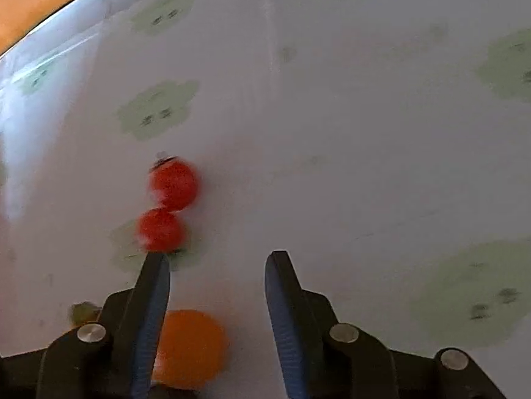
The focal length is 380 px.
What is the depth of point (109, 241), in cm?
23.9
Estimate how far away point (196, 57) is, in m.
0.259
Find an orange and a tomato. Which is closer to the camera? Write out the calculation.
Orange: at (192, 350), depth ~ 15.4 cm
Tomato: at (175, 182), depth ~ 20.7 cm
Compare the depths: 15.4 < 20.7
Answer: orange
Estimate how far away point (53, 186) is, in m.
0.289
